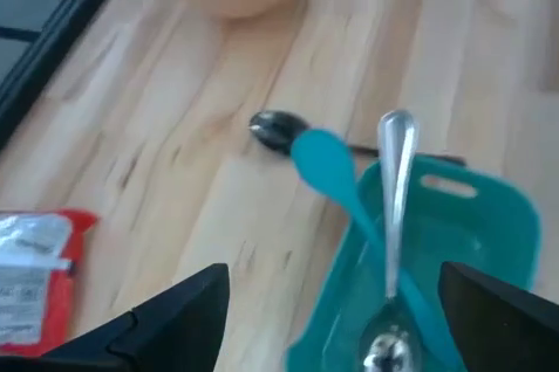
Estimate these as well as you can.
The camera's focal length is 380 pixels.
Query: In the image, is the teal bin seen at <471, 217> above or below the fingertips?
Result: Above.
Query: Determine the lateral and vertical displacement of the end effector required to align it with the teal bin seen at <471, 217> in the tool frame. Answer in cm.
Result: Right: 9.8 centimeters, then down: 3.1 centimeters.
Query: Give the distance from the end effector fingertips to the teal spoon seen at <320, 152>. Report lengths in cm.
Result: 15.1 centimeters.
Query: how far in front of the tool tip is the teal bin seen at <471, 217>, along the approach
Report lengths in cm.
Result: 13.7 centimeters.
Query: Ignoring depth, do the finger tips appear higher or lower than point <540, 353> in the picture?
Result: Higher.
